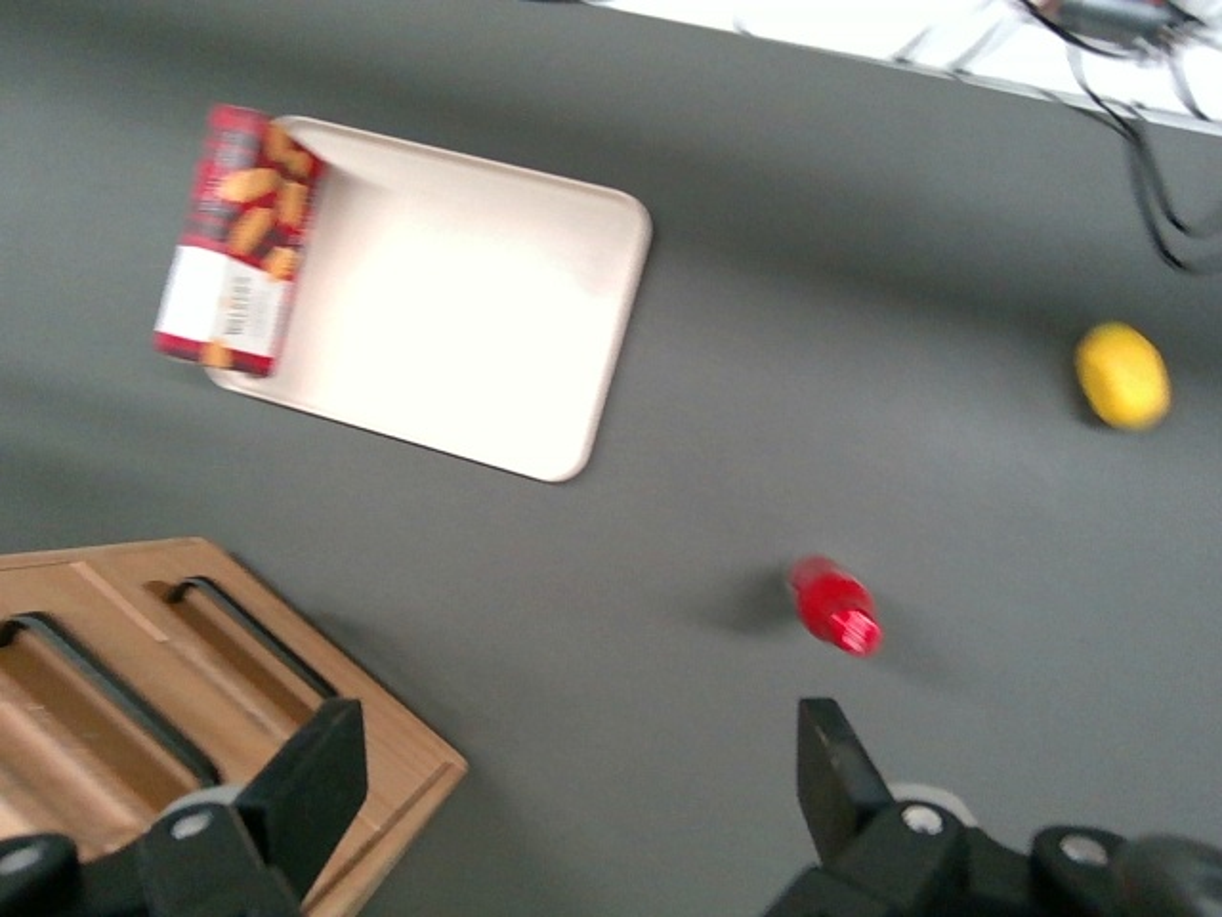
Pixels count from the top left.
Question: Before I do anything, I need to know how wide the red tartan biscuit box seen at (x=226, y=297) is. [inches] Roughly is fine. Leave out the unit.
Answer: 4

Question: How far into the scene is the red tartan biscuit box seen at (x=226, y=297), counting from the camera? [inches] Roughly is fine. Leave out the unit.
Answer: 24

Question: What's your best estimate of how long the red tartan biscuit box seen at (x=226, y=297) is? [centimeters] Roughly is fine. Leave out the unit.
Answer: 21

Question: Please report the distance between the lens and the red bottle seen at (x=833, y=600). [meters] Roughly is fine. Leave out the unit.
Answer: 0.51

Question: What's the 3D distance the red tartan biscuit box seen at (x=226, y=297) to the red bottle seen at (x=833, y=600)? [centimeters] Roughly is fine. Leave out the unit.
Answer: 55

